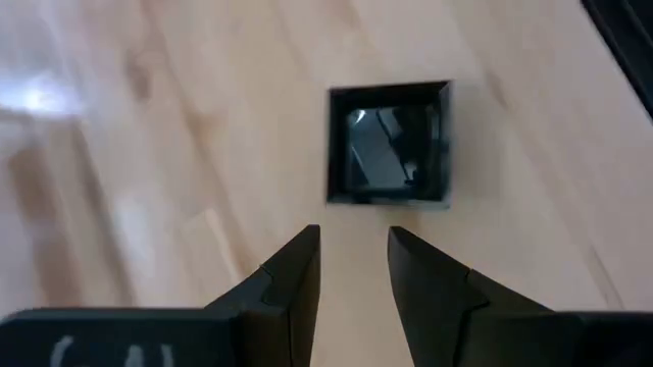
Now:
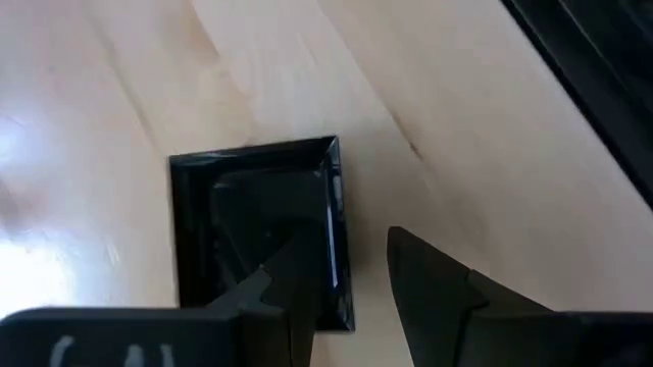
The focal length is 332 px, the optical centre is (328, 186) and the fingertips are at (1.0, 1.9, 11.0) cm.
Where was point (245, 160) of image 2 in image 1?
[380, 94]
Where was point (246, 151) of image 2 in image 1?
[382, 88]
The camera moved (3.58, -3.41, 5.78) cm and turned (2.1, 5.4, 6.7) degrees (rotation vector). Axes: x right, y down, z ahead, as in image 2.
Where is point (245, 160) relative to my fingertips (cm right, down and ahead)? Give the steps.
In image 1: (380, 94)
Lens distortion: small
With the camera's turn undone = (380, 94) rotated by (-2.1, -5.4, -6.7) degrees = (338, 104)
Disparity in x = 338 - 245 = 93 px
Pixels from centre = 338 - 328 = 10 px
Depth = (focal length * move right - pixels from centre * move ahead) / disparity = (332 * 3.58 - 10 * 5.78) / 93 = (1188.56 - 57.8) / 93 = 1130.76 / 93 = 12.2 cm
Right of the camera = (x - centre x) * depth / focal length = (245 - 328) * 12.2 / 332 = -3.0 cm
Down from the camera = (y - centre y) * depth / focal length = (160 - 186) * 12.2 / 332 = -1.0 cm
From the fingertips = (right, down, depth) - fingertips = (-3.0, -1.0, 12.2) - (1.0, 1.9, 11.0) = (-4.0, -2.9, 1.2) cm
If I closed now, would that point be between the fingertips? no
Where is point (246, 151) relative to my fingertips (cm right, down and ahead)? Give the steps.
In image 1: (382, 88)
Lens distortion: small
With the camera's turn undone = (382, 88) rotated by (-2.1, -5.4, -6.7) degrees = (339, 98)
Disparity in x = 339 - 246 = 93 px
Pixels from centre = 339 - 328 = 11 px
Depth = (focal length * move right - pixels from centre * move ahead) / disparity = (332 * 3.58 - 11 * 5.78) / 93 = (1188.56 - 63.58) / 93 = 1124.98 / 93 = 12.1 cm
Right of the camera = (x - centre x) * depth / focal length = (246 - 328) * 12.1 / 332 = -3.0 cm
Down from the camera = (y - centre y) * depth / focal length = (151 - 186) * 12.1 / 332 = -1.3 cm
From the fingertips = (right, down, depth) - fingertips = (-3.0, -1.3, 12.1) - (1.0, 1.9, 11.0) = (-4.0, -3.2, 1.1) cm
If I closed now, would that point be between the fingertips? no
